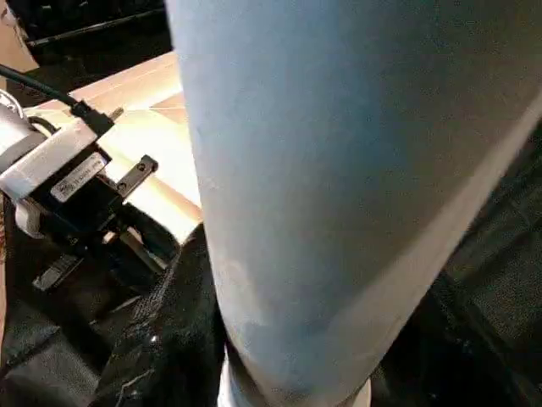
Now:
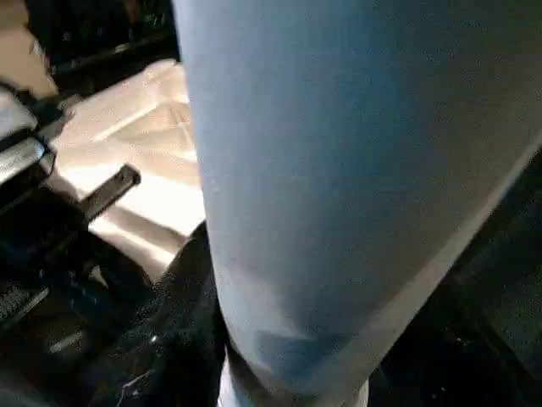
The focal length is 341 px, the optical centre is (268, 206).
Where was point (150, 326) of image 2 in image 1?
on the gripper
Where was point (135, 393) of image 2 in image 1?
on the gripper
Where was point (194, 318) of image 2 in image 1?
on the gripper
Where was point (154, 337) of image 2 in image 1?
on the gripper
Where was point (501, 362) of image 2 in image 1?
on the gripper
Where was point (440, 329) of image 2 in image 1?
on the gripper
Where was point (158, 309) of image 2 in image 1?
on the gripper
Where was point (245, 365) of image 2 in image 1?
on the gripper
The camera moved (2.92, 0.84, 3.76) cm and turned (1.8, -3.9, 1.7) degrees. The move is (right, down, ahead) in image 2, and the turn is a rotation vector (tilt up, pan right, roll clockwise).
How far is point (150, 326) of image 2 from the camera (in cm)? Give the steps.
Same point in image 1: it moves with the camera, so can't triangulate
Estimated depth: about 6.6 cm
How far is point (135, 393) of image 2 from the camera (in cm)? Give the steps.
Same point in image 1: it moves with the camera, so can't triangulate
Estimated depth: about 5.6 cm
